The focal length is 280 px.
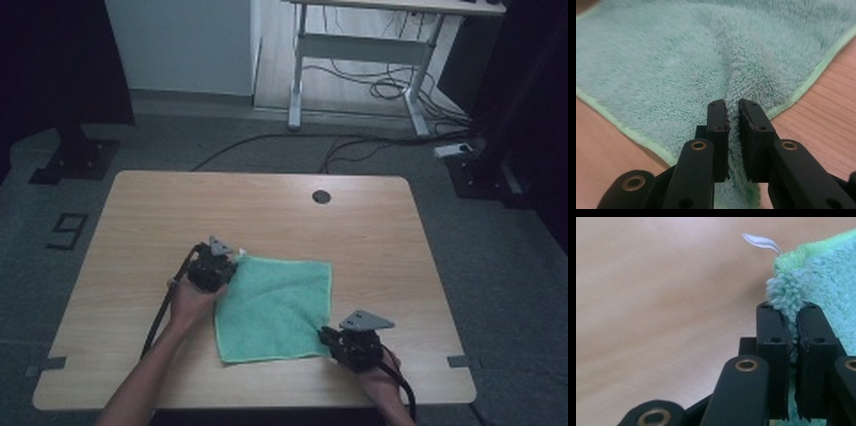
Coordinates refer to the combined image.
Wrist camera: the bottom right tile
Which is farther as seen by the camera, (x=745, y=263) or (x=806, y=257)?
(x=745, y=263)

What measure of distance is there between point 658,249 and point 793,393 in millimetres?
116

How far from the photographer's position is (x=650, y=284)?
6.16 inches

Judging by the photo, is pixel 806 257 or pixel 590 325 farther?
pixel 590 325

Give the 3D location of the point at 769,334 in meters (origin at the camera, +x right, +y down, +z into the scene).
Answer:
(0.017, 0.004, 0.088)

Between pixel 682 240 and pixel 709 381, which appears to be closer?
pixel 709 381

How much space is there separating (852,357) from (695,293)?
93 millimetres

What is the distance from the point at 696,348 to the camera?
0.134 meters

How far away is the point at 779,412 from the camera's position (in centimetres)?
8.5

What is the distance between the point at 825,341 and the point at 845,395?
0.068ft

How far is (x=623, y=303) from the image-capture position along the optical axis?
0.154 meters

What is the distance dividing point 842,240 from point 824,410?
0.261 feet

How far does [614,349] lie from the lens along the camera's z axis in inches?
5.56

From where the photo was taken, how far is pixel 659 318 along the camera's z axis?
0.477 feet

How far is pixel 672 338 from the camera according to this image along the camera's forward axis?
0.455ft

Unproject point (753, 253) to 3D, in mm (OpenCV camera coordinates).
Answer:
(21, -38, 155)

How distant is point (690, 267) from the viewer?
0.517 ft
